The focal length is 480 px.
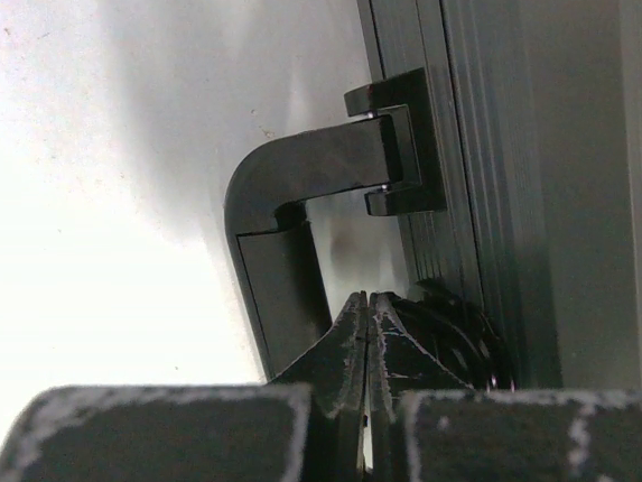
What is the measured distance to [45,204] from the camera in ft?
0.494

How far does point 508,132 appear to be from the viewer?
92 millimetres

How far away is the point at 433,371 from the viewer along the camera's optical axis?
8.6 centimetres

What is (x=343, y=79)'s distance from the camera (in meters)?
0.165

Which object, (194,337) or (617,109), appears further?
(194,337)

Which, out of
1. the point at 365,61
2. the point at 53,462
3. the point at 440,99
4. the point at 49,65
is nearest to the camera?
the point at 53,462

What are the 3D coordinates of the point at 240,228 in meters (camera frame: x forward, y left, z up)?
(0.151, 0.024, 0.004)

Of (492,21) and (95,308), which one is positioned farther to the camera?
(95,308)

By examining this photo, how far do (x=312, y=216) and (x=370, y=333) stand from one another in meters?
0.068

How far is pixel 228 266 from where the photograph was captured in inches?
6.53

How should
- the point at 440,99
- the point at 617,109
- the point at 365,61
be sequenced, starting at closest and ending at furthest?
1. the point at 617,109
2. the point at 440,99
3. the point at 365,61

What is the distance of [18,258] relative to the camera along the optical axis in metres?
0.151

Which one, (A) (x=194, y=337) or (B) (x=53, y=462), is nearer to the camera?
(B) (x=53, y=462)

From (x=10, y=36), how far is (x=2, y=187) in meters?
0.042

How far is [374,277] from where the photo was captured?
17.9 centimetres

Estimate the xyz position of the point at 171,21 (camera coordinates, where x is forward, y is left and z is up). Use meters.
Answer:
(0.151, 0.044, 0.066)

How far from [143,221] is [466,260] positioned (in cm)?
10.0

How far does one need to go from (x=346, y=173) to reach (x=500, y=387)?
0.068 meters

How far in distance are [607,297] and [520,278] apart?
0.018 m

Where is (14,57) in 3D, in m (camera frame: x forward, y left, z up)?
(0.143, 0.084, 0.051)

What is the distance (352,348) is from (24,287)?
0.357 ft

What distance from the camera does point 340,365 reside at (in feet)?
0.295

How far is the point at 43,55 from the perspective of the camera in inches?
5.70
